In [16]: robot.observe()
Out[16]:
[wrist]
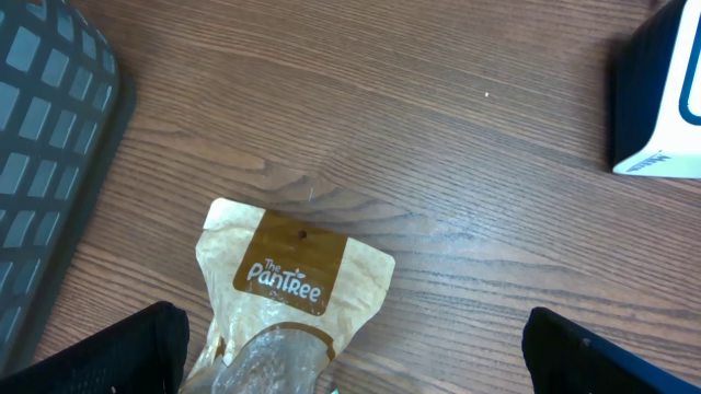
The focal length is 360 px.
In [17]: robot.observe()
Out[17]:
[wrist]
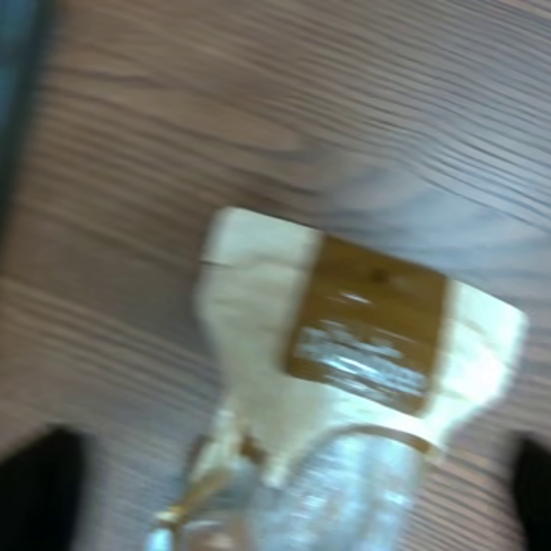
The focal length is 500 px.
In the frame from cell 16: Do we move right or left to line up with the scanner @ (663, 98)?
My answer: right.
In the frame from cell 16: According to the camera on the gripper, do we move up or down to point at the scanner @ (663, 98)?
Up, in the camera frame.
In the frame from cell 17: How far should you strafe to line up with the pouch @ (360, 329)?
It comes to 3.0 cm to the right.
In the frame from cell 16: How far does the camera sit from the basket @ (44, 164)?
It's 23.5 cm away.
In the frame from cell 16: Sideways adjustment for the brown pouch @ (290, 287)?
That's 4.2 cm to the left.
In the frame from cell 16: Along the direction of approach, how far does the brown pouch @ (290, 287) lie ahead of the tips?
12.6 cm in the pointing direction.
